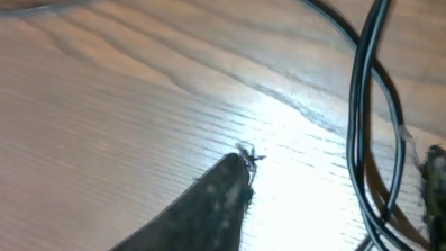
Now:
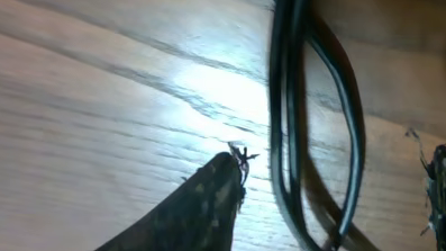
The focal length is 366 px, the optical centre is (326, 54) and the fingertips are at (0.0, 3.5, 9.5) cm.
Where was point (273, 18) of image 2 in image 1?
[354, 62]
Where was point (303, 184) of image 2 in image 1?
[365, 171]
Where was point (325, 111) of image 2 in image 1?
[381, 121]
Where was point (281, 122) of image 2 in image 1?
[354, 126]
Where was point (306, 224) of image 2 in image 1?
[367, 203]
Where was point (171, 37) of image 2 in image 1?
[295, 71]
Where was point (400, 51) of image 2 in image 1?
[428, 83]
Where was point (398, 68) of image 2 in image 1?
[427, 94]
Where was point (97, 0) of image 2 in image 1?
[259, 48]
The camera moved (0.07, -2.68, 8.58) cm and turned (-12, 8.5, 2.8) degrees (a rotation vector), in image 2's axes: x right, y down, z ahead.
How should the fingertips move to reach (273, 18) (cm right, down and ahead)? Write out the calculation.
In image 1: (354, 62)
Lens distortion: small
Without the rotation = (354, 62) rotated by (12, -8.5, -2.8) degrees = (298, -16)
Disparity in y = -16 − 18 = -34 px
Pixels from centre = -16 − 54 = -70 px
Depth = (focal length × move down − pixels from centre × move ahead) / disparity = (366 × (-2.68) − (-70) × 8.58) / (-34) = (-980.88 − (-600.6)) / (-34) = -380.28 / (-34) = 11.2 cm
Right of the camera = (x − centre x) × depth / focal length = (273 − 326) × 11.2 / 366 = -1.6 cm
Down from the camera = (y − centre y) × depth / focal length = (18 − 54) × 11.2 / 366 = -1.1 cm
Offset = (right, down, depth) − fingertips = (-1.6, -1.1, 11.2) − (0.0, 3.5, 9.5) = (-1.6, -4.6, 1.7) cm
Between the fingers? no
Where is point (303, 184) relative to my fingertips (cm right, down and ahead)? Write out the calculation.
In image 1: (365, 171)
Lens distortion: small
Without the rotation = (365, 171) rotated by (12, -8.5, -2.8) degrees = (313, 90)
Disparity in y = 90 − 184 = -94 px
Pixels from centre = 90 − 54 = 36 px
Depth = (focal length × move down − pixels from centre × move ahead) / disparity = (366 × (-2.68) − 36 × 8.58) / (-94) = (-980.88 − 308.88) / (-94) = -1289.76 / (-94) = 13.7 cm
Right of the camera = (x − centre x) × depth / focal length = (303 − 326) × 13.7 / 366 = -0.9 cm
Down from the camera = (y − centre y) × depth / focal length = (184 − 54) × 13.7 / 366 = 4.9 cm
Offset = (right, down, depth) − fingertips = (-0.9, 4.9, 13.7) − (0.0, 3.5, 9.5) = (-0.9, 1.4, 4.2) cm
Between the fingers? no
